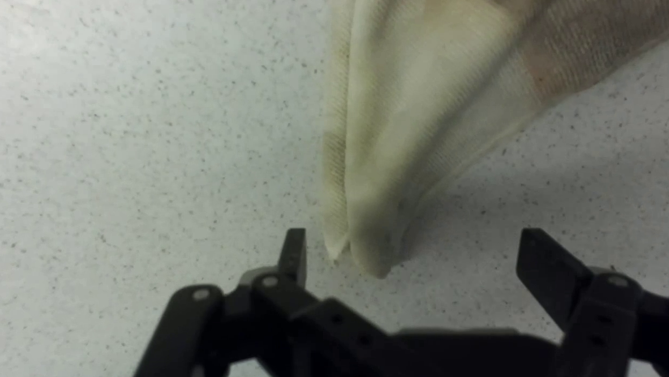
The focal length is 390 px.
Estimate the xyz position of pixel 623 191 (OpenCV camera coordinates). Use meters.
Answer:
(0.166, 0.002, 0.227)

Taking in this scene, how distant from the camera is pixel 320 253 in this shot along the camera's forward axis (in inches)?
9.28

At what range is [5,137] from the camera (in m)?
0.207

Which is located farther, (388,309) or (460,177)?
(388,309)

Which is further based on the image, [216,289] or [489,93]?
[489,93]

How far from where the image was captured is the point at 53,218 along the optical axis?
0.735 feet

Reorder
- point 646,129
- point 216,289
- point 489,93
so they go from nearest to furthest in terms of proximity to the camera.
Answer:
point 216,289
point 489,93
point 646,129

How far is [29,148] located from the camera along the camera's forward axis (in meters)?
0.210

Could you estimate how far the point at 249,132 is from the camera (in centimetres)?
21.0

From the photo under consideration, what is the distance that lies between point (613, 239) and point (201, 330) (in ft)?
0.809

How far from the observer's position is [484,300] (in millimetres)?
252

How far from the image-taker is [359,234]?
21.2cm

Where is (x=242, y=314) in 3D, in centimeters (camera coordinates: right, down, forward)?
(-2.6, 3.6, 11.1)

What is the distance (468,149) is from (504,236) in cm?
6.7

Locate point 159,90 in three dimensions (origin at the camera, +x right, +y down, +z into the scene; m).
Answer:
(-0.089, -0.050, 0.201)

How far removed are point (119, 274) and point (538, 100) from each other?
251 mm

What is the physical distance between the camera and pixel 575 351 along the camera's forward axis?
0.260 ft

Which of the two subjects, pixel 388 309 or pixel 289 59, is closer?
pixel 289 59

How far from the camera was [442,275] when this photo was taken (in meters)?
0.245

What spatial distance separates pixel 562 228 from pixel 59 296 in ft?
1.009

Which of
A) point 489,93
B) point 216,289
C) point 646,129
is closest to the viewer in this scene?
point 216,289

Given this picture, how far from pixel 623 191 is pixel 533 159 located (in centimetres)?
5.9

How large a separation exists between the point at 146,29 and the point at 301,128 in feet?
0.288
